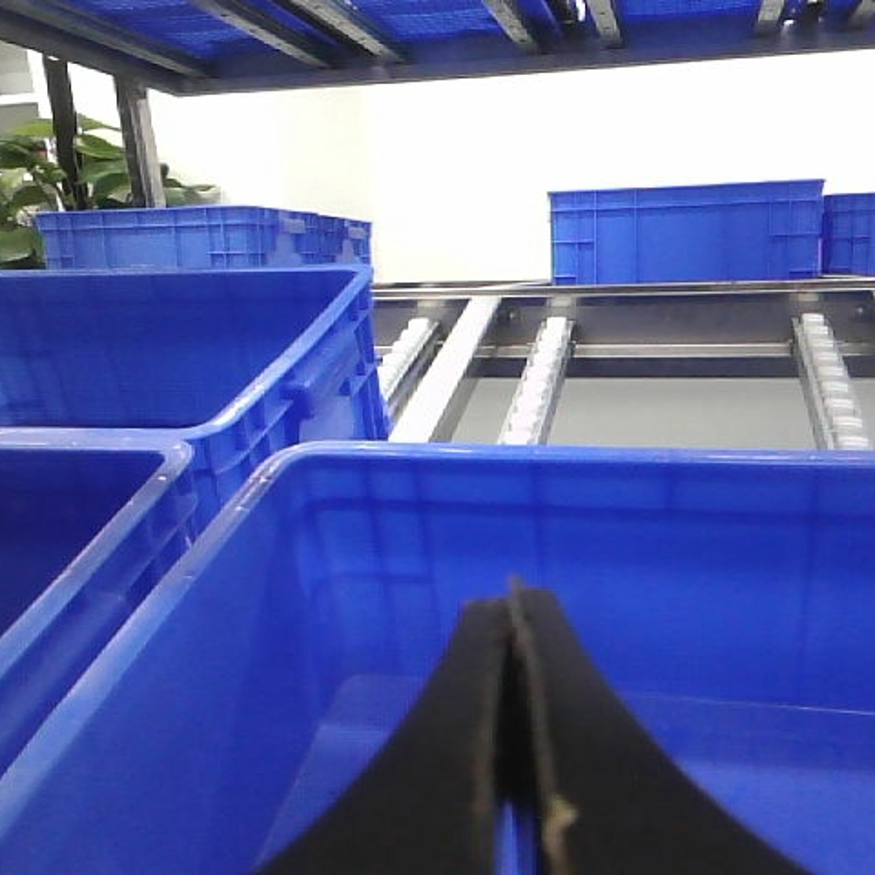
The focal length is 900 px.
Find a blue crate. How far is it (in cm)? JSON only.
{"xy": [746, 228], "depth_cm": 144.0}
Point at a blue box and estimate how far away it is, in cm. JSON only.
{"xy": [42, 542], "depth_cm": 55.7}
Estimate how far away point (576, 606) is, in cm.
50.0
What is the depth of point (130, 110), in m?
2.106
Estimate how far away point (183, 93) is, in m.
2.162
